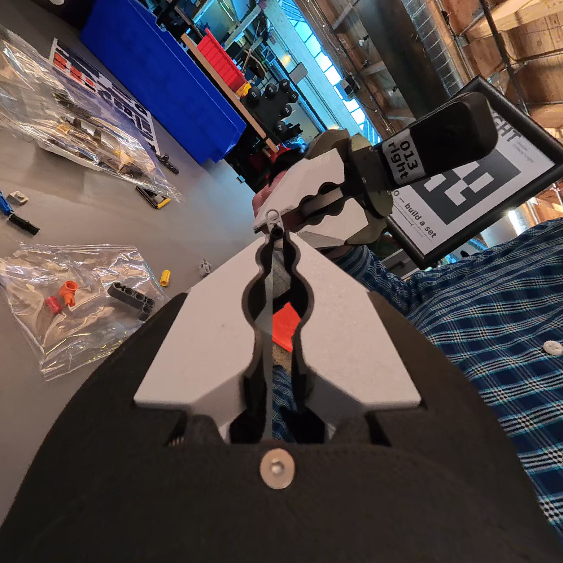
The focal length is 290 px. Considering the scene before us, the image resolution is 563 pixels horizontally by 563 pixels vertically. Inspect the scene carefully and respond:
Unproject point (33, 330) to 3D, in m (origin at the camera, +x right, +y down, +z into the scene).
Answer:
(-0.133, 0.026, 0.157)

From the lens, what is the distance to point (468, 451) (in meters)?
0.057

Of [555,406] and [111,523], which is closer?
[111,523]

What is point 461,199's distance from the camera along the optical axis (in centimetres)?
57.2

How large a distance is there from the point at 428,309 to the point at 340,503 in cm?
29.7

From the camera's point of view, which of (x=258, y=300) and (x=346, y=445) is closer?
(x=346, y=445)

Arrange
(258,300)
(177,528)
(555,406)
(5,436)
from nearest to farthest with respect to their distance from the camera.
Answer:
(177,528) → (258,300) → (5,436) → (555,406)

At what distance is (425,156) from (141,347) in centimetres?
23.9

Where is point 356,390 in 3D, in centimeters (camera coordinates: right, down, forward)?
(1.7, 2.4, 6.7)

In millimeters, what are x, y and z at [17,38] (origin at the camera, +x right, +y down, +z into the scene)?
(-283, -261, 295)

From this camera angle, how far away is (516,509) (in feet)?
0.165

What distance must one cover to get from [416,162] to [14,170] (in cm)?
30.7

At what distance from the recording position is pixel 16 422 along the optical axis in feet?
0.435

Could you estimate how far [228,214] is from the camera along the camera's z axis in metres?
0.522

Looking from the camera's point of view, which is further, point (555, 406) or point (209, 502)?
point (555, 406)

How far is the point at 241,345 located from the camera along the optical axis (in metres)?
0.077

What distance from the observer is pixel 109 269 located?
8.78 inches

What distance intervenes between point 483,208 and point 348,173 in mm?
476

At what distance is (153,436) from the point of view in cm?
5.9

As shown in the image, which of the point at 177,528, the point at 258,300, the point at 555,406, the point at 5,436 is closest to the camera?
the point at 177,528

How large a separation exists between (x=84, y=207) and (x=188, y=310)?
221mm

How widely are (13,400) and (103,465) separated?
0.406 ft

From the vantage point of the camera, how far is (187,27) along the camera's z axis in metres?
3.803
